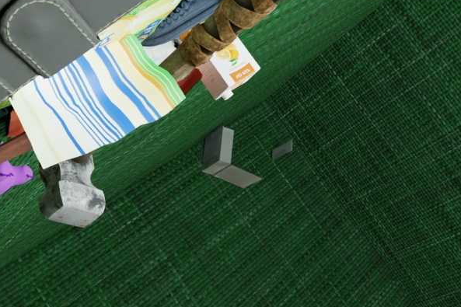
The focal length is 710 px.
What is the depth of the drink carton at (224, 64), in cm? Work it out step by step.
Opposite edges: (206, 88), (251, 54)
True span: about 7.2 cm
Span in the image = sqrt((251 - 206)^2 + (88 - 54)^2) = 56 px
Distance = focal length * true span / span in the image = 710 * 7.2 / 56 = 91.3 cm
